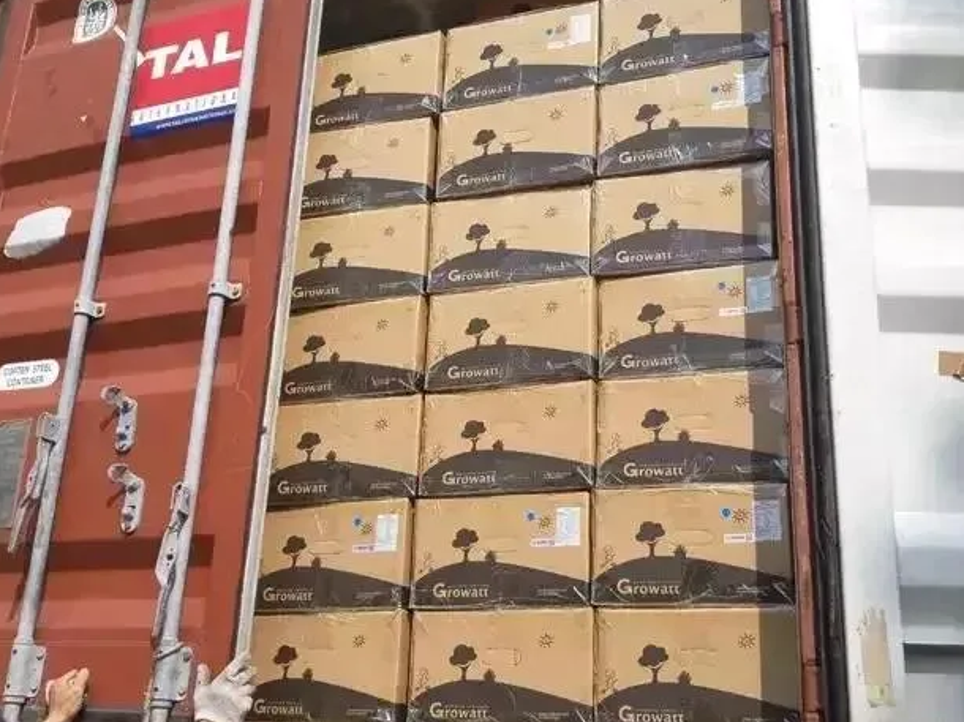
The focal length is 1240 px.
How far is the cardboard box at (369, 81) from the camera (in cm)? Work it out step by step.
Edge pixels: (314, 90), (442, 73)
True size ≈ 36.7 cm
Size in the image = √((442 - 314)² + (90 - 73)²) = 129 px
Distance = focal length · true size / size in the image = 1240 · 36.7 / 129 = 352.8 cm
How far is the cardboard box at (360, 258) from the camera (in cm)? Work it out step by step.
Edge pixels: (295, 267), (428, 248)
True size ≈ 35.9 cm
Size in the image = √((428 - 295)² + (267 - 248)²) = 134 px
Distance = focal length · true size / size in the image = 1240 · 35.9 / 134 = 332.2 cm
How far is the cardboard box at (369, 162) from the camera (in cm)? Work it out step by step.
Edge pixels: (304, 178), (434, 161)
True size ≈ 36.1 cm
Size in the image = √((434 - 304)² + (178 - 161)²) = 131 px
Distance = focal length · true size / size in the image = 1240 · 36.1 / 131 = 341.7 cm
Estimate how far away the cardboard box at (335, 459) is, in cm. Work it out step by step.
Edge pixels: (272, 458), (419, 446)
True size ≈ 37.0 cm
Size in the image = √((419 - 272)² + (458 - 446)²) = 147 px
Distance = focal length · true size / size in the image = 1240 · 37.0 / 147 = 312.1 cm
